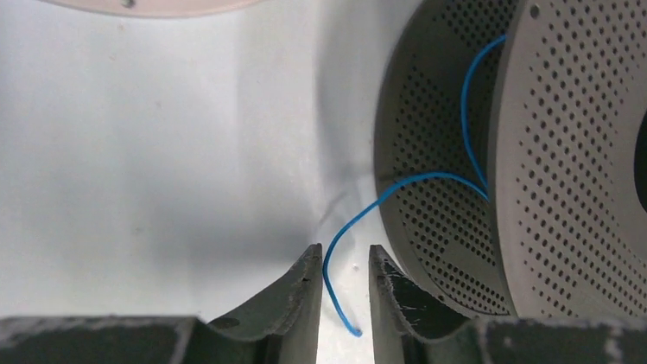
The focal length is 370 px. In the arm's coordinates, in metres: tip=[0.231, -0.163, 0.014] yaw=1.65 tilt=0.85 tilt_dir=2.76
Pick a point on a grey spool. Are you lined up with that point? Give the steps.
Grey spool: at (601, 170)
Going straight down, the gripper lands at: (335, 250)
Offset right in the image ~ 0.068 m
Offset up in the image ~ 0.034 m
Image right, in the arm's axes = (cos(yaw), sin(yaw)) = (cos(1.65), sin(1.65)) = (-0.079, 0.997)
Image up, in the arm's axes = (-sin(yaw), cos(yaw)) = (-0.997, -0.079)
Move = offset right * image right + offset up * image up = 0.068 * (-0.079, 0.997) + 0.034 * (-0.997, -0.079) = (-0.039, 0.065) m
New position = tip + move = (0.231, -0.163) + (-0.039, 0.065) = (0.192, -0.098) m
Distance to move = sqrt((-0.039)**2 + 0.065**2) = 0.076 m
Lined up (within 0.02 m)? 0.076 >= 0.02, so no
